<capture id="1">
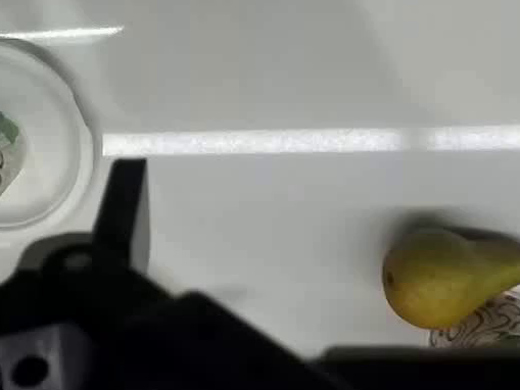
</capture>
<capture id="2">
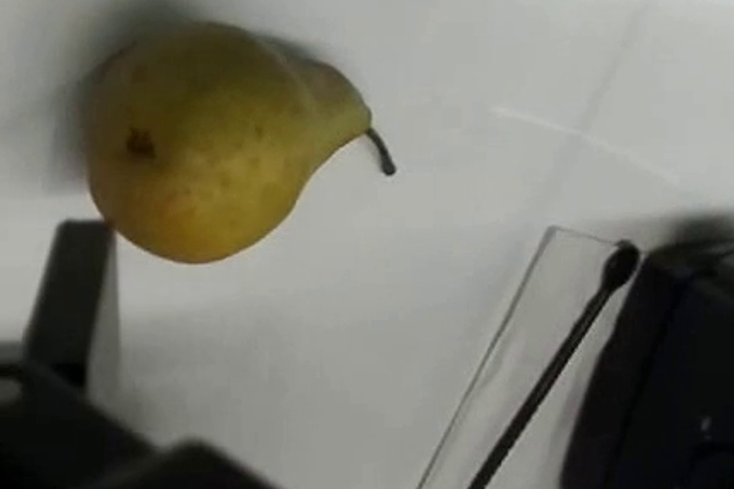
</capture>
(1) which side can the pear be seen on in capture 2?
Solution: Left.
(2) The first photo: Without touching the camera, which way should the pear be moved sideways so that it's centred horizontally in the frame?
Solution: Left.
